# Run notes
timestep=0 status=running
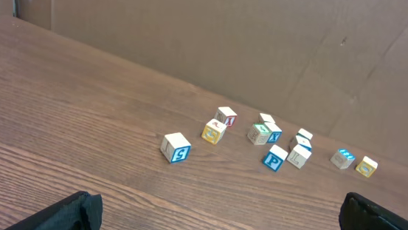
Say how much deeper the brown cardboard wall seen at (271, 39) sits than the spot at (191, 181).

22.1 cm.

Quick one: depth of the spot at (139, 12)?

58.4 cm.

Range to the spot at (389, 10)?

49.0 cm.

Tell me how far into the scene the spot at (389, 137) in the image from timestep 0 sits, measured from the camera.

61.5 cm.

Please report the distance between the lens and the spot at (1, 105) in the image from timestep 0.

33.9 cm.

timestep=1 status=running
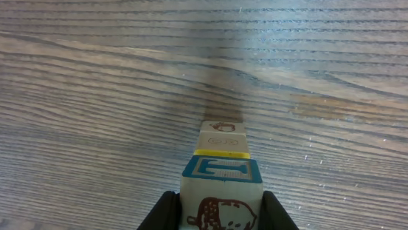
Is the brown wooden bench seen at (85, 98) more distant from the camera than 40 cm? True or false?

False.

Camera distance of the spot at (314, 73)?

17.3 cm.

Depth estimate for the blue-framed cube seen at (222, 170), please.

9.3 cm.

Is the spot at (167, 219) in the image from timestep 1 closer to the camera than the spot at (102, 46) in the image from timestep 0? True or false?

True.

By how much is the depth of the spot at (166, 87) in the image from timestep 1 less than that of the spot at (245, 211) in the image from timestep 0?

13.8 cm.

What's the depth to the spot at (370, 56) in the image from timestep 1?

16.7 cm.

